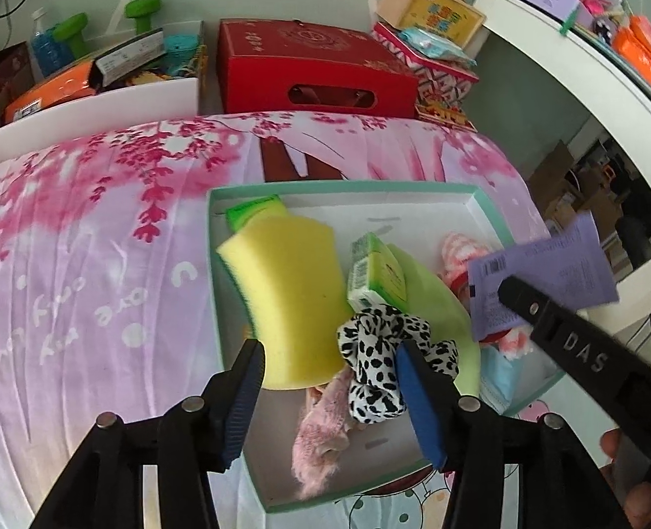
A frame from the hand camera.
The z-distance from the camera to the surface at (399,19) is 462 millimeters.
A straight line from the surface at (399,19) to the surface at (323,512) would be 755 millimeters long.
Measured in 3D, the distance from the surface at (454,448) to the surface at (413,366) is 39 millimeters.
